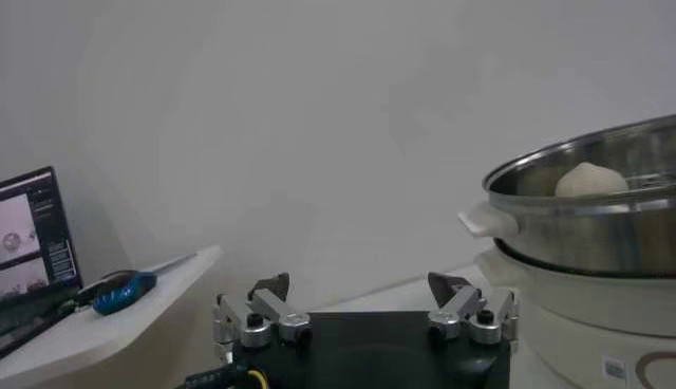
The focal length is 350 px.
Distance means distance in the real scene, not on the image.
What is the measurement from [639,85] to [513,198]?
52.7 cm

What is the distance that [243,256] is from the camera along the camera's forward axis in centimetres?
74.1

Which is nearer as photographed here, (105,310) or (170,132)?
(105,310)

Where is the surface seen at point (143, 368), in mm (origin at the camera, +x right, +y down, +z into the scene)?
(-452, 389, 800)

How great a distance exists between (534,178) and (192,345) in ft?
2.504

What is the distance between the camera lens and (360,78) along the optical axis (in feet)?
2.184

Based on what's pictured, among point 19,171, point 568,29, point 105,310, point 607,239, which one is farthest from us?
point 19,171

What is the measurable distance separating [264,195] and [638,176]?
0.605 meters

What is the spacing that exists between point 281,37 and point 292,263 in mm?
450

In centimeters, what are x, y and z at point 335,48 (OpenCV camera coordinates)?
(-0.5, -28.8, 65.9)

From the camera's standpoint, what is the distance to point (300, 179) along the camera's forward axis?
0.705 metres

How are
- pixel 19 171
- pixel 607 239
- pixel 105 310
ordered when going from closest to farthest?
1. pixel 607 239
2. pixel 105 310
3. pixel 19 171

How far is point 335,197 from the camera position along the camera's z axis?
2.323 feet

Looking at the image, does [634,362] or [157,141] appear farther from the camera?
[157,141]

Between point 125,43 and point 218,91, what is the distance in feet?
0.675

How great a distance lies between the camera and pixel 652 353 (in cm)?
27.8

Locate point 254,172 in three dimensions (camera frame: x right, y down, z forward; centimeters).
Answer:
(-17.1, -5.5, 70.8)

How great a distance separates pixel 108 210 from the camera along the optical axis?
0.739 metres

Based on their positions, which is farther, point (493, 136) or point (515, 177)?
point (493, 136)

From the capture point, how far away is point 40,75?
0.701m

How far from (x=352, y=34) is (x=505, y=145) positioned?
1.183 ft

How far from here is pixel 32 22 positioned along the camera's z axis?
687 mm

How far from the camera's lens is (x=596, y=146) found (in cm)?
47.3
